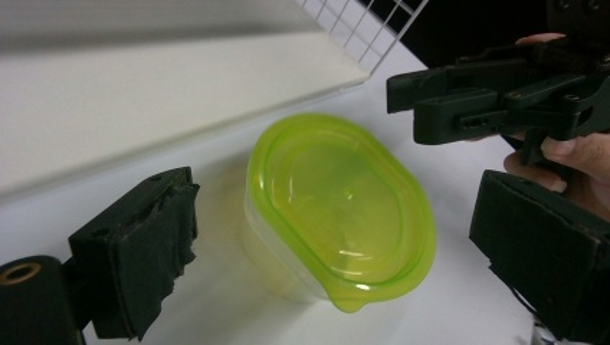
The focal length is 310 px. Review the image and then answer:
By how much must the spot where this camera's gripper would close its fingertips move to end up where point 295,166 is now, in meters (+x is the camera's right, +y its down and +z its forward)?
(-0.014, -0.011, 0.044)

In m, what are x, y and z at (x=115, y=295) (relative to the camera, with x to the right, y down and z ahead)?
(-0.038, 0.024, 0.061)

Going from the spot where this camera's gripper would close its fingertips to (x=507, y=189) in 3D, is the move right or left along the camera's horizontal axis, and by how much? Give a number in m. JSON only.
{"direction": "right", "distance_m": 0.043}

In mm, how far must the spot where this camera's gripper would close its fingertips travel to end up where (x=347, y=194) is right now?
51

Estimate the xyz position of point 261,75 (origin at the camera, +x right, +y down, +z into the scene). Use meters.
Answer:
(-0.037, -0.082, 0.262)

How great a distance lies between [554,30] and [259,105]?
0.645 feet

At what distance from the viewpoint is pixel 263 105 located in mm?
242

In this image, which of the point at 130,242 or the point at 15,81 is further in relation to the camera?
the point at 15,81

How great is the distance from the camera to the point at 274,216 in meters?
0.127

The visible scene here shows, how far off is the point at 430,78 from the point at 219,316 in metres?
0.191

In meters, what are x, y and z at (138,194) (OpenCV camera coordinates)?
(-0.041, 0.005, 0.076)

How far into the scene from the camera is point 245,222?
0.192 meters

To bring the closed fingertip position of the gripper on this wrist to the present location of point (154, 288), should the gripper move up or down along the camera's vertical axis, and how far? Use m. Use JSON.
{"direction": "down", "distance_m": 0.019}

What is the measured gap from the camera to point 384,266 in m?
0.144

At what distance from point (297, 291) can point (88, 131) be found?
0.469 ft

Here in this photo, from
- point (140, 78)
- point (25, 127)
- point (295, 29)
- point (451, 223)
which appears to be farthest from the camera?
point (295, 29)

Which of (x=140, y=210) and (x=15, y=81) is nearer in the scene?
(x=140, y=210)

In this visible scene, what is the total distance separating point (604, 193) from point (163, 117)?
283 mm

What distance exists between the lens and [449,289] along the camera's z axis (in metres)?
0.238

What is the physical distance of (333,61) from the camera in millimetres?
335

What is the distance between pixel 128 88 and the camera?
19.1 centimetres

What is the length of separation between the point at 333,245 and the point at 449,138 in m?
0.083

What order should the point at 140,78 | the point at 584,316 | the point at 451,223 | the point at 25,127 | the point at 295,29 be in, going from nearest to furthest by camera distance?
the point at 584,316 < the point at 25,127 < the point at 140,78 < the point at 451,223 < the point at 295,29

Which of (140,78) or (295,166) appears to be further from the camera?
(140,78)

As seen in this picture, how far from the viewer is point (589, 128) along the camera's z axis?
6.42 inches

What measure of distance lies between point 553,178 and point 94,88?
0.297m

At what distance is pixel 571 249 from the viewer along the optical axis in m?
0.063
